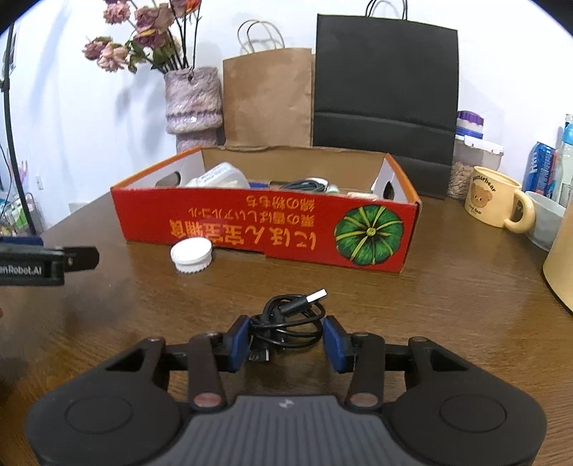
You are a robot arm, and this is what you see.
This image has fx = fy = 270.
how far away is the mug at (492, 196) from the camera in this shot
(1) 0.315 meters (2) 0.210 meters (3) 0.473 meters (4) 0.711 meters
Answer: (1)
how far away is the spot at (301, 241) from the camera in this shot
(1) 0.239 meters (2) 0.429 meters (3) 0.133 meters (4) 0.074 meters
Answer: (1)
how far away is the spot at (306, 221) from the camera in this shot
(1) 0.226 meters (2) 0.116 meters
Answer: (1)
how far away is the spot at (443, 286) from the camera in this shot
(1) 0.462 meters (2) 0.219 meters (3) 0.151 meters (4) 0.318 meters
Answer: (2)
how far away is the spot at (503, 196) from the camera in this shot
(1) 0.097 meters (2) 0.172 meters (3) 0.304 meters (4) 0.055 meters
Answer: (3)
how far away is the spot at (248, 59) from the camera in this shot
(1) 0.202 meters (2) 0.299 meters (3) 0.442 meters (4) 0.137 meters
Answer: (3)
